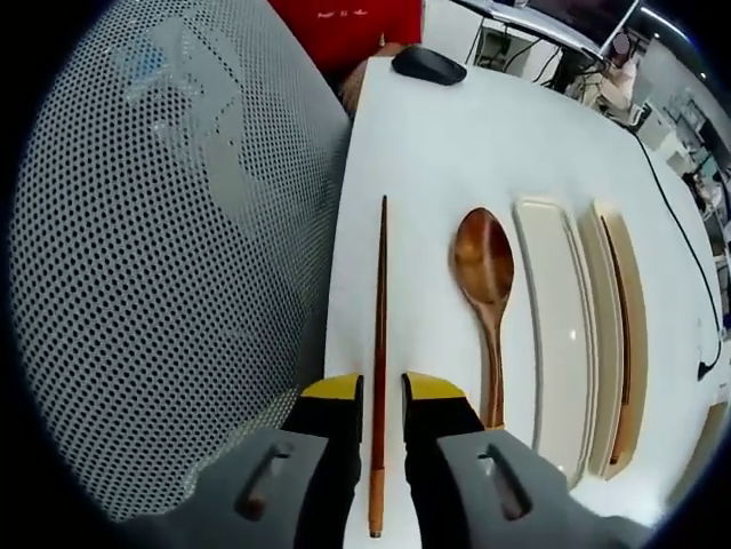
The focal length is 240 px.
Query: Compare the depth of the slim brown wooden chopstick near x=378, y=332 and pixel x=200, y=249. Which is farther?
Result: the slim brown wooden chopstick near x=378, y=332
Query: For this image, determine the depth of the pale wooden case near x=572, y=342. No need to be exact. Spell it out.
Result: five inches
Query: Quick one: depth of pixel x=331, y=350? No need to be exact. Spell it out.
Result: five inches
